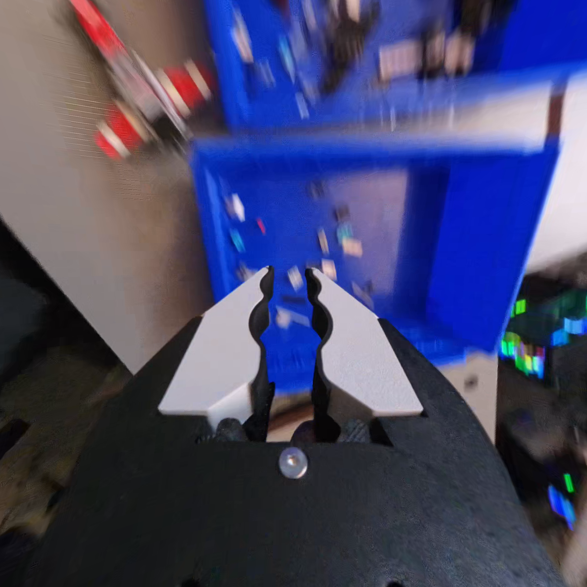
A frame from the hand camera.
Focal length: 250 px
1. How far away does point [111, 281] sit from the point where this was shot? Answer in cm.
Approx. 27.3 centimetres.
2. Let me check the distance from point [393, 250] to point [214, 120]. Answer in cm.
Approx. 24.3 centimetres.
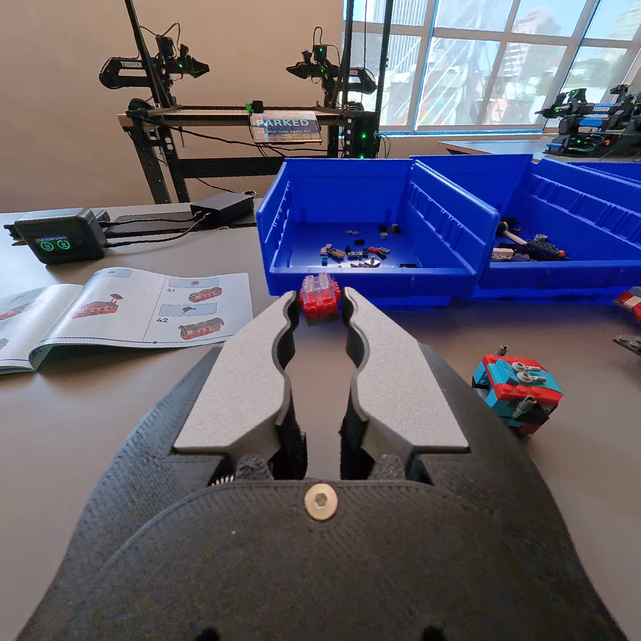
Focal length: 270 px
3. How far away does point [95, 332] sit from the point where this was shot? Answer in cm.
Approx. 23.5 centimetres.
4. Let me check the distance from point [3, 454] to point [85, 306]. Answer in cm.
Approx. 13.0 centimetres.
